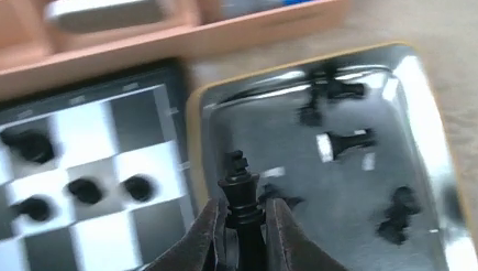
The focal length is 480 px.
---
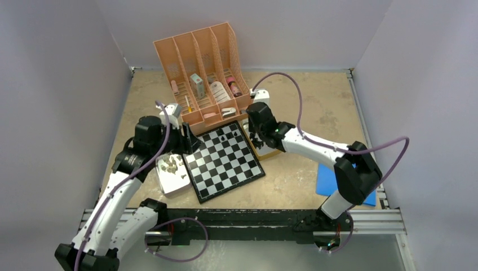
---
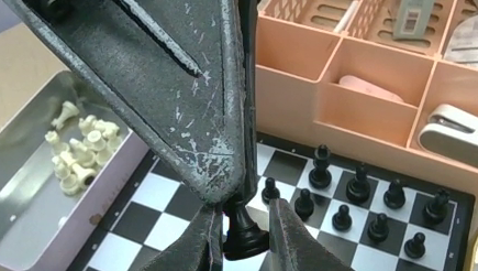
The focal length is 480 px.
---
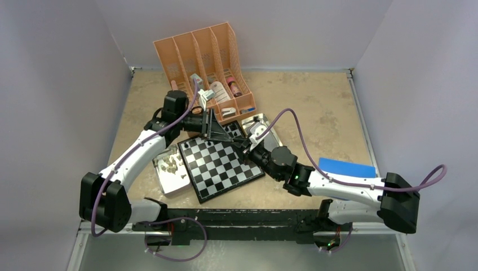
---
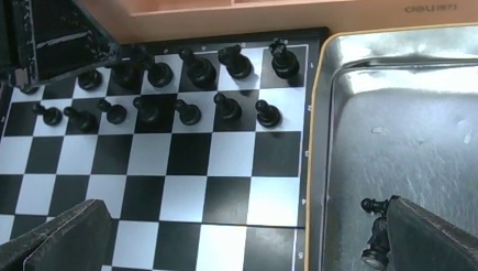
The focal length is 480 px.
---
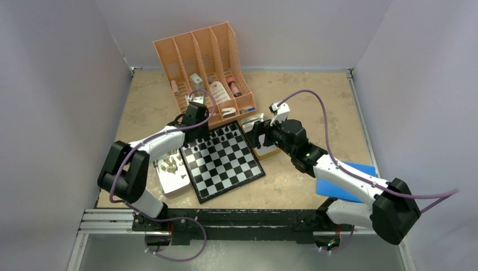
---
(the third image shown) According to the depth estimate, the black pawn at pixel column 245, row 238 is 5 inches from the camera.
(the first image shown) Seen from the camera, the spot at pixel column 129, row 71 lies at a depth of 11 inches.
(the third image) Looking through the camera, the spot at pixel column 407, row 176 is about 16 inches away.
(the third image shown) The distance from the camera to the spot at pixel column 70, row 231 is 14 inches.
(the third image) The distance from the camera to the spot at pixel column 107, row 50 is 5 inches.
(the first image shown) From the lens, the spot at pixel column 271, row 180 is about 11 inches away.
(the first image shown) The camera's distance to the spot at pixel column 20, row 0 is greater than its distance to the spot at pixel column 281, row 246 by 5 inches.
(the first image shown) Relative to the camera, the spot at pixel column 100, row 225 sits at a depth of 10 inches.
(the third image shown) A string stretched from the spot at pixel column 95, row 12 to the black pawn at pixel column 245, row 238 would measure 3 inches.
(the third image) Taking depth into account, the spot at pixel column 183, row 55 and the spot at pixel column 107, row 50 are 1 inch apart.
